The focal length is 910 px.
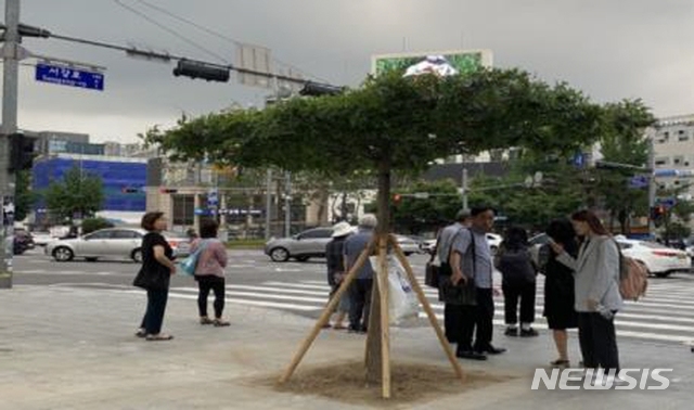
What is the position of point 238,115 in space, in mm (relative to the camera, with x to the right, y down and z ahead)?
(-1075, -882, 9008)

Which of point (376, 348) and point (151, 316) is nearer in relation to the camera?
point (376, 348)

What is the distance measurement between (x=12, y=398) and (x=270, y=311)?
8972mm

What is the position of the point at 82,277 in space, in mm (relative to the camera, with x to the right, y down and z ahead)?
(-7718, 2108, 26703)

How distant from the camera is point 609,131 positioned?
8648 mm

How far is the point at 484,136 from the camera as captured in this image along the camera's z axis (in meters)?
8.80

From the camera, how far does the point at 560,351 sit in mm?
9938

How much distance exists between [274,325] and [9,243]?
9.30 meters

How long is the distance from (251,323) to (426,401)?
676 centimetres

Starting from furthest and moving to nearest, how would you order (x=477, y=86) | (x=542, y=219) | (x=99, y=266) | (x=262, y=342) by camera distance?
(x=542, y=219)
(x=99, y=266)
(x=262, y=342)
(x=477, y=86)

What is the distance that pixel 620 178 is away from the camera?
6862 centimetres

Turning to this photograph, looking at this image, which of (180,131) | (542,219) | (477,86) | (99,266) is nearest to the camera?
(477,86)

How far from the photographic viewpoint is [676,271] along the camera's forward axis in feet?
108

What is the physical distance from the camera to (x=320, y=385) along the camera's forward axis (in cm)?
873

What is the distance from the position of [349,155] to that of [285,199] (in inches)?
2765

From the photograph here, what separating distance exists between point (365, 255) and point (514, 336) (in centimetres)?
456

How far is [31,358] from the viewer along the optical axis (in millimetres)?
10336

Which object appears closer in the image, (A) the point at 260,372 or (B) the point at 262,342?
(A) the point at 260,372

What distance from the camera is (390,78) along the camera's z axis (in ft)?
26.0

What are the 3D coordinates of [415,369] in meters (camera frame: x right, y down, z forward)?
(0.73, 1.74, 9.66)

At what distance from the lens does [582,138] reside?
895cm

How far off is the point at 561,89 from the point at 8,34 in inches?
611

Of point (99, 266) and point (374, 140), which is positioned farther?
point (99, 266)
